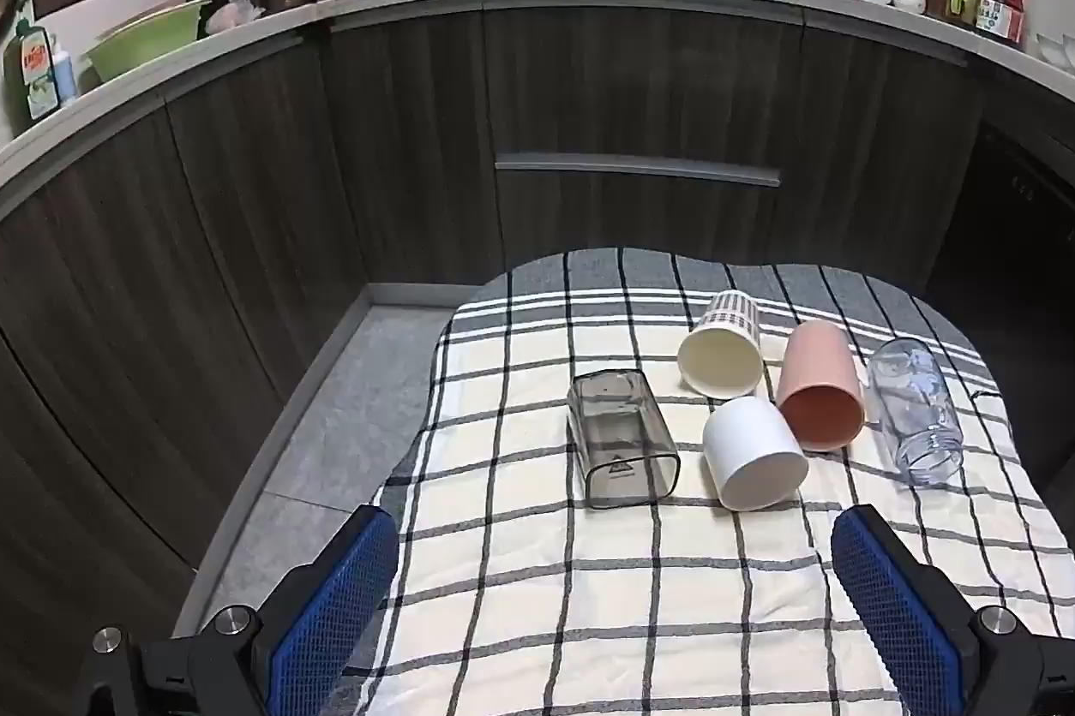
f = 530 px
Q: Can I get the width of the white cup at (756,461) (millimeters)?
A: about 63mm
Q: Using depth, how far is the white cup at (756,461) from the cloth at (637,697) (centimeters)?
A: about 17.2cm
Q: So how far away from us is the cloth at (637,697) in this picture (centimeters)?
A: about 27.0cm
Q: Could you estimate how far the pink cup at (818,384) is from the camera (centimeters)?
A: about 37.9cm
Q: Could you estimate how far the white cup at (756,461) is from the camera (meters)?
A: about 0.335m
